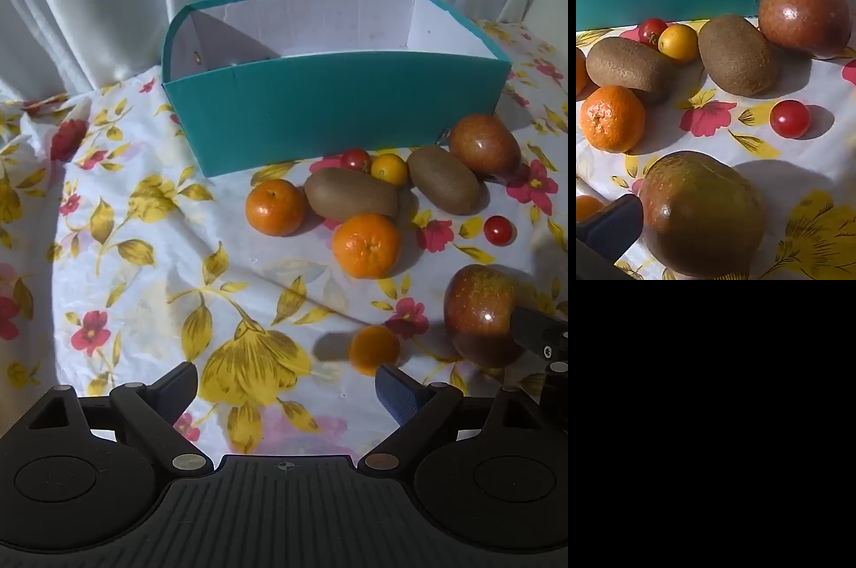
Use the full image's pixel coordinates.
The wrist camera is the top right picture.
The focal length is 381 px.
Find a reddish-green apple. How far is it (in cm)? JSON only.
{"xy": [705, 212], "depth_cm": 17.0}
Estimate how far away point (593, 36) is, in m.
0.314
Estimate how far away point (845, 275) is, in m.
0.206
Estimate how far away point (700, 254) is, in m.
0.169
